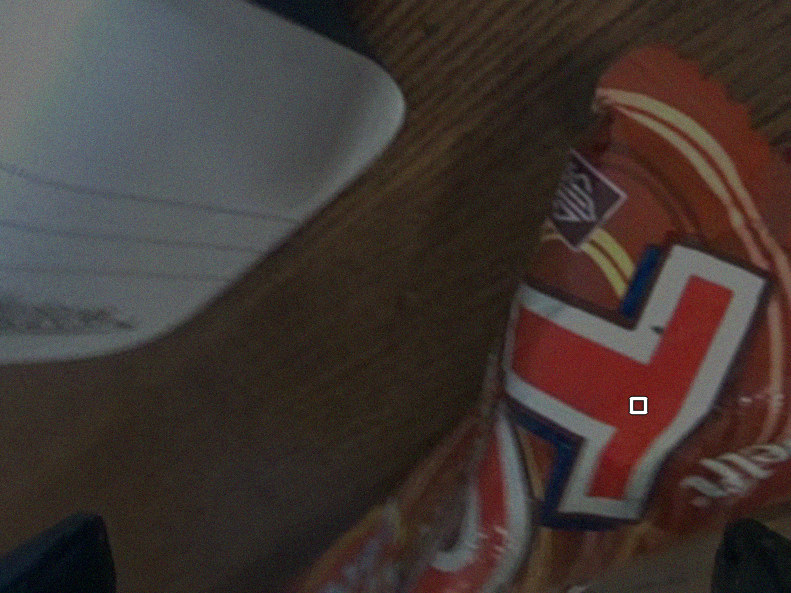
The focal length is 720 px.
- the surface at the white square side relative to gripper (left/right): right
